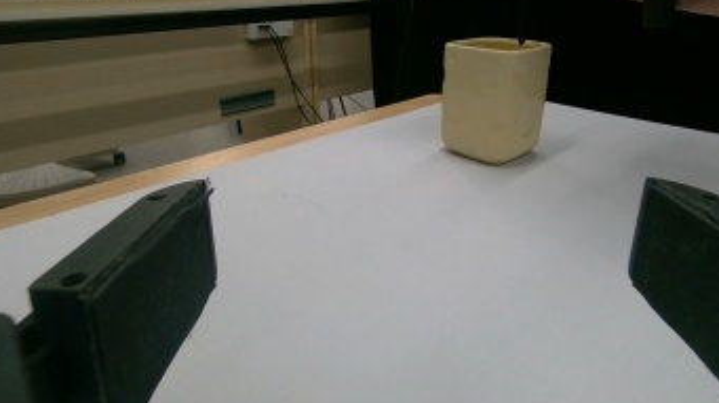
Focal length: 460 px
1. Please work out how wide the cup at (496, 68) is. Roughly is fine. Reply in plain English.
It measures about 0.09 m.
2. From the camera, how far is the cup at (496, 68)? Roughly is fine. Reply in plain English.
That's 0.40 m.
